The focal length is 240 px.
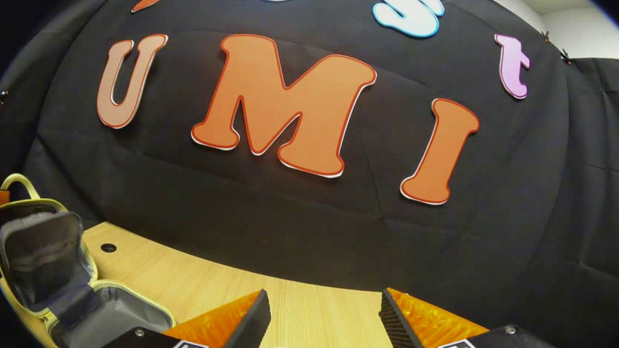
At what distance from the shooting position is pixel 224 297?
0.480 m

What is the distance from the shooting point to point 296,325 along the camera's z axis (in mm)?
439

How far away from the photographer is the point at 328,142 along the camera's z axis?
49.8cm

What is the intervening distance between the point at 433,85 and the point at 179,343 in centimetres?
62.8

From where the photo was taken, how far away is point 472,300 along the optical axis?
63.5cm

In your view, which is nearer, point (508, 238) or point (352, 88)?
point (352, 88)

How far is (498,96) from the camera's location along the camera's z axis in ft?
1.583

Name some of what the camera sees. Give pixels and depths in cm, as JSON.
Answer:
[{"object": "light wooden table", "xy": [321, 317], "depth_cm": 48.8}]

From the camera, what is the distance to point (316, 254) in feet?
1.942

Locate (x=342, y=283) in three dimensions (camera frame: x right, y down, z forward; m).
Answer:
(0.094, 0.361, 0.629)

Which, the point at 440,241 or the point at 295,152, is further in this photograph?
the point at 440,241

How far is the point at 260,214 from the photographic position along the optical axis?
1.816 ft

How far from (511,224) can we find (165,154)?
104.6 cm

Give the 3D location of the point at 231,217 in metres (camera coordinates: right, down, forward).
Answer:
(-0.194, 0.119, 0.558)

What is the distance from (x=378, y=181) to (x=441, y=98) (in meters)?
0.282

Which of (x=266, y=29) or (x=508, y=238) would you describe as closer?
(x=266, y=29)

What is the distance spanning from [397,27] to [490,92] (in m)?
0.319

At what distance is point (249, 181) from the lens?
526 millimetres
